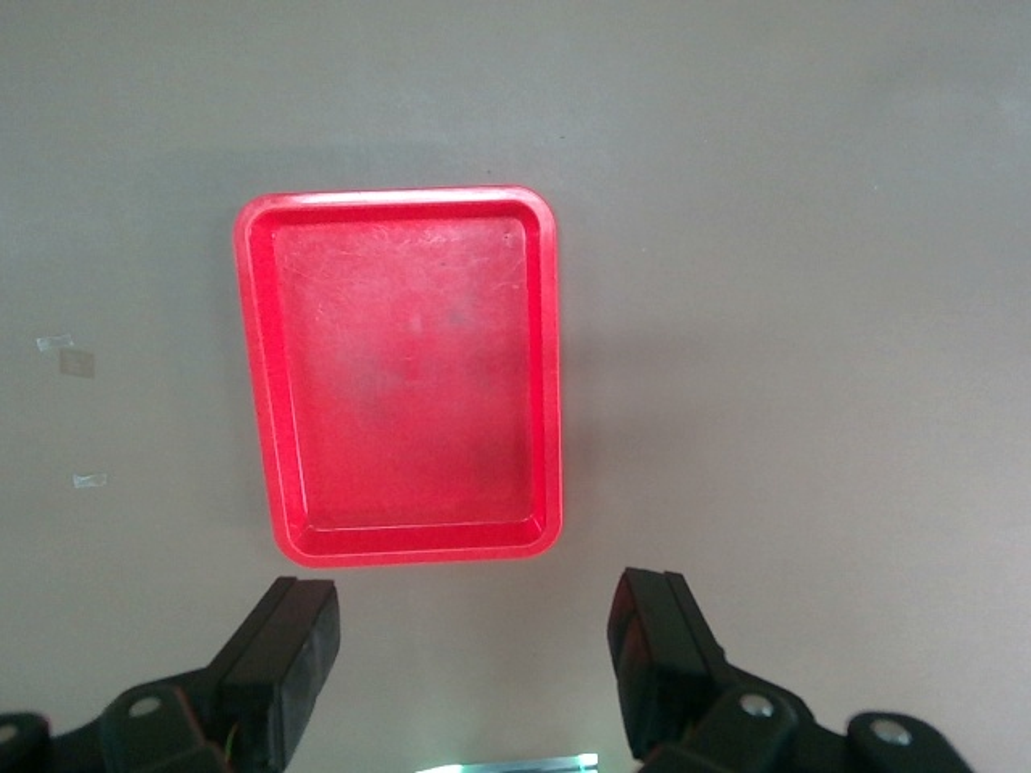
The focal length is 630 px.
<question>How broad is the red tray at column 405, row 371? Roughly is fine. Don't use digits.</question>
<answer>Twenty-six centimetres</answer>
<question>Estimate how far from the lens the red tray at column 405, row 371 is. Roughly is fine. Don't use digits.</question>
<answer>Fifty-six centimetres</answer>
